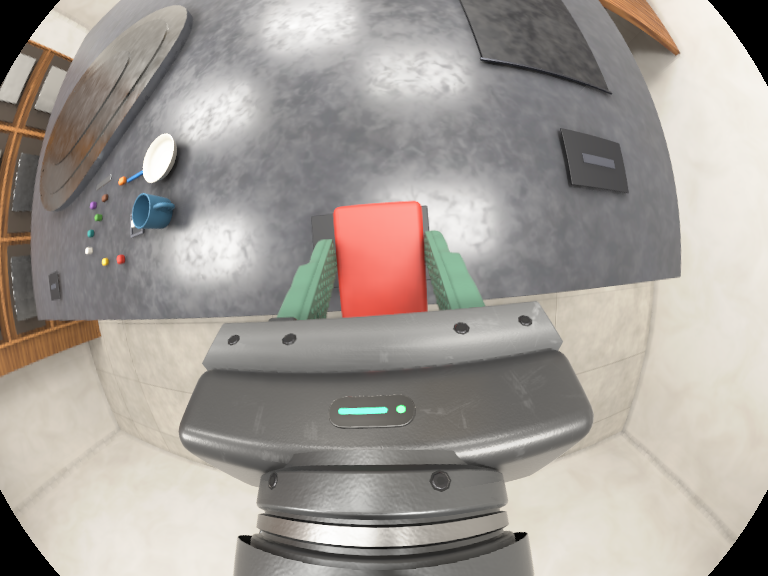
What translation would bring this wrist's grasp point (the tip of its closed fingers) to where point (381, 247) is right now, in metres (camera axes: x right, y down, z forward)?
(0.001, 0.000, -0.004)

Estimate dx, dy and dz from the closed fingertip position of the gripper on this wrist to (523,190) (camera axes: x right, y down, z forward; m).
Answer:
(0.293, -0.178, 0.303)

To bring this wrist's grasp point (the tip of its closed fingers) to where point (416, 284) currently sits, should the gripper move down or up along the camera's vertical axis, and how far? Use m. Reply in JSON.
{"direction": "down", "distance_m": 0.023}

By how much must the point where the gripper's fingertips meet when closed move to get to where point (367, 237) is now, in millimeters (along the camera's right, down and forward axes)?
(-7, -6, -5)

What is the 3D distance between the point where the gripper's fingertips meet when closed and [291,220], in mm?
391

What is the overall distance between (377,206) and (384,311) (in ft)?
0.21

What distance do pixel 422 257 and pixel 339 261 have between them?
0.168 feet

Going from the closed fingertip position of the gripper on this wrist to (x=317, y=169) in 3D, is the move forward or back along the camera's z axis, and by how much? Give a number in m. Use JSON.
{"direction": "forward", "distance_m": 0.311}

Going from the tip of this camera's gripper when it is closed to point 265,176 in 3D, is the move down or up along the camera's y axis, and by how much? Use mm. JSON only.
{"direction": "up", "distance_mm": 210}

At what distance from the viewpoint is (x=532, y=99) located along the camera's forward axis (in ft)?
1.41

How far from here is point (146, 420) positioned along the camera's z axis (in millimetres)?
1737

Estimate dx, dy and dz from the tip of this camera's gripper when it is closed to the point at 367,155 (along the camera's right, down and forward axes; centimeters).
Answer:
(-3.0, -23.5, 30.5)

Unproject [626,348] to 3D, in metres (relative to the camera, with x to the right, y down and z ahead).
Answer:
(2.006, 0.501, 1.460)

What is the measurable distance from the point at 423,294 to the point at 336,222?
70 mm

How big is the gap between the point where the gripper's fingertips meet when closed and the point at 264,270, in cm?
42.3

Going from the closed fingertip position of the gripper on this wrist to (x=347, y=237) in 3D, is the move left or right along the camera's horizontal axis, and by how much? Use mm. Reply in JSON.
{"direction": "left", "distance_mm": 20}

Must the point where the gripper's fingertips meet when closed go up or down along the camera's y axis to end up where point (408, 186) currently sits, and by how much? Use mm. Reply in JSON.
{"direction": "up", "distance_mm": 170}

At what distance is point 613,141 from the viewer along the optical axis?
0.43 meters

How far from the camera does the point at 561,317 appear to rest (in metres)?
1.44

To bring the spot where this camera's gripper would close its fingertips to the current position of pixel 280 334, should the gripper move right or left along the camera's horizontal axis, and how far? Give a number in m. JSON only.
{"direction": "left", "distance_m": 0.029}
